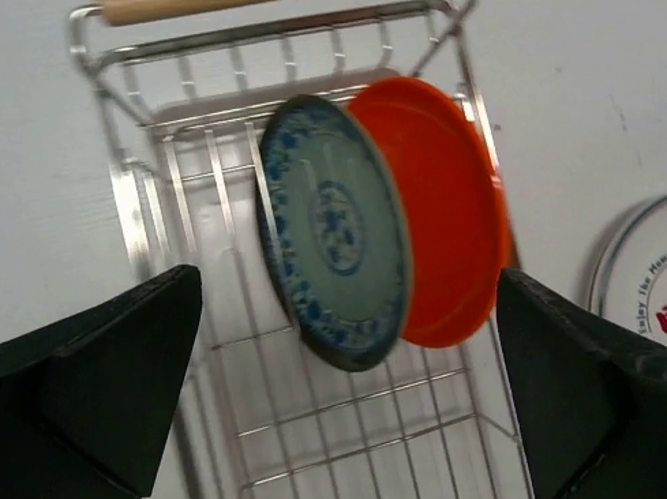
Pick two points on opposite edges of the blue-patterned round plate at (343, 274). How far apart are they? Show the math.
Real size ≈ 14.7 cm
Edge pixels: (301, 95), (365, 369)
Apparent size = √((365 − 301)² + (369 − 95)²) = 281 px
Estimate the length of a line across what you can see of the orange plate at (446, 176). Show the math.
Real size ≈ 13.3 cm
Edge pixels: (408, 78), (470, 335)
Apparent size = √((470 − 408)² + (335 − 78)²) = 264 px
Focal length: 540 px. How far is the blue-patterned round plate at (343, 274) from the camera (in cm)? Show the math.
Depth = focal length × real size / apparent size = 540 × 14.7 / 281 = 28.2 cm
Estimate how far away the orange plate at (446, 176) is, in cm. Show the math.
Depth = focal length × real size / apparent size = 540 × 13.3 / 264 = 27.2 cm
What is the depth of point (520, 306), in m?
0.12
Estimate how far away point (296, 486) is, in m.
0.37
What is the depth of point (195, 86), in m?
0.38
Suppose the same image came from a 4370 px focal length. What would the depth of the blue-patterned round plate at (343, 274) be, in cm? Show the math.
Depth = focal length × real size / apparent size = 4370 × 14.7 / 281 = 228.6 cm
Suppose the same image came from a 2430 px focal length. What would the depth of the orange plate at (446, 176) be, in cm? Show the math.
Depth = focal length × real size / apparent size = 2430 × 13.3 / 264 = 122.4 cm
